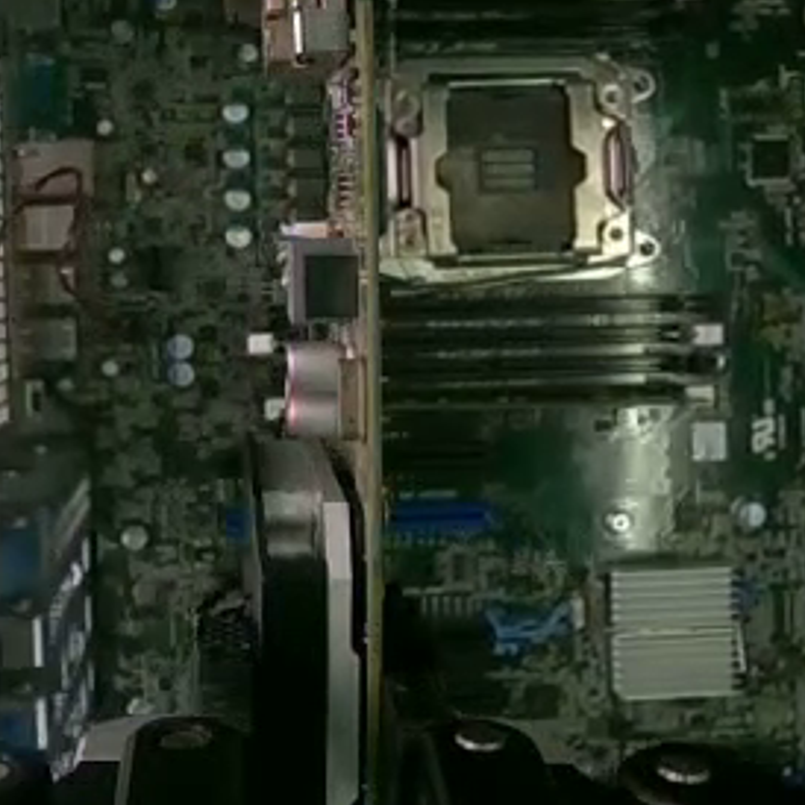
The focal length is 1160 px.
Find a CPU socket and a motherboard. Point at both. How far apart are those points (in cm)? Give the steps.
CPU socket: at (506, 145), depth ≈ 39.8 cm
Motherboard: at (644, 218), depth ≈ 40.2 cm
Gap across the image ≈ 5.5 cm
Depth gap = 40.2 - 39.8 = 0.4 cm
Straight-line distance = √(gap across the image² + depth gap²) = √(5.5² + 0.4²) = 5.5 cm
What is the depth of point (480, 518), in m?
0.399
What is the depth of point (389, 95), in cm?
39.7
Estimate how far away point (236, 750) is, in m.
0.106
